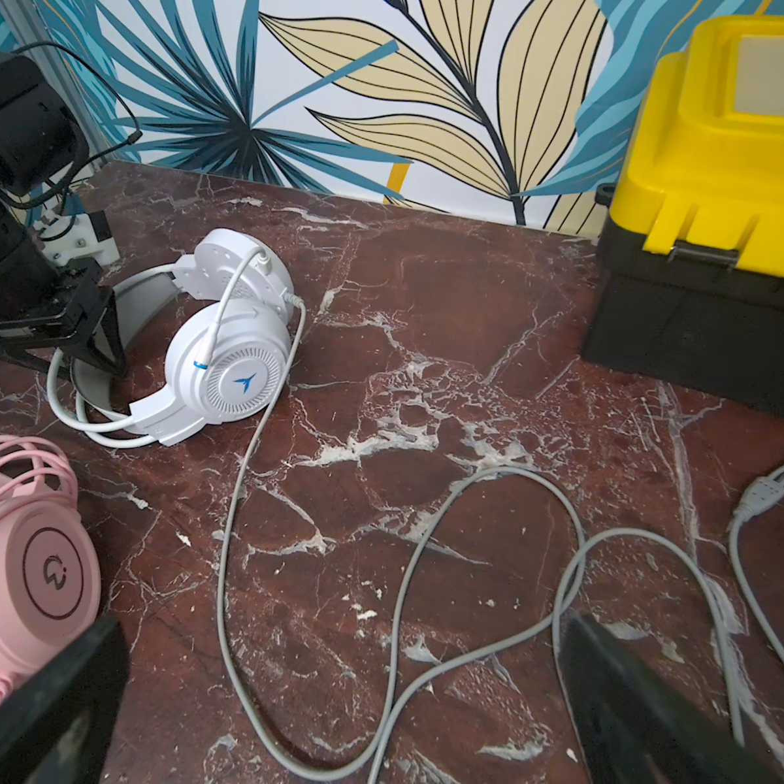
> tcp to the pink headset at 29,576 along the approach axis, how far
11.8 cm
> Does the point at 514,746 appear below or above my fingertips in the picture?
below
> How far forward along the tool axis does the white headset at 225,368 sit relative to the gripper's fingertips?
23.0 cm
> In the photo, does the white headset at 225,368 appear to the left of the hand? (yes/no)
yes
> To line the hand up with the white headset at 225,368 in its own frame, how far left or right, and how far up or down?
7.9 cm to the left, then 4.7 cm down
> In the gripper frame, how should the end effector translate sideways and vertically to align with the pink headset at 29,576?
17.4 cm to the left, then 11.7 cm down
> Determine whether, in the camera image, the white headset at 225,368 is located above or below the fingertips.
above
